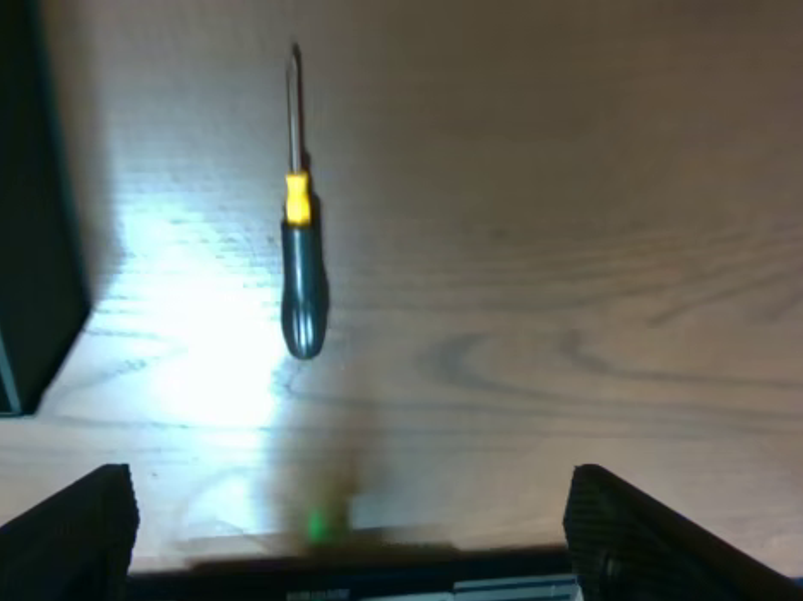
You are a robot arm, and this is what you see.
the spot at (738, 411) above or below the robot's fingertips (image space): above
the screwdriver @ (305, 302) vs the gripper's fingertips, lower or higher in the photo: higher
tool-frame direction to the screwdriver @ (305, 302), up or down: down
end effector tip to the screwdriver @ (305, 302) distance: 18.9 centimeters
